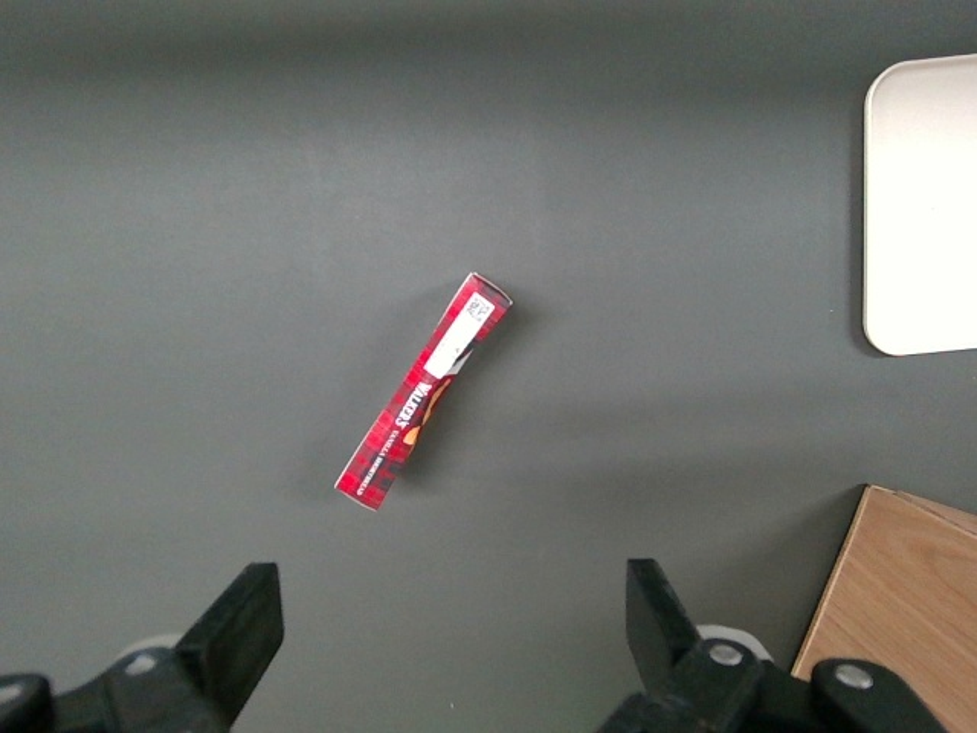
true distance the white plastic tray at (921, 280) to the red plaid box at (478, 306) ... 42.8 cm.
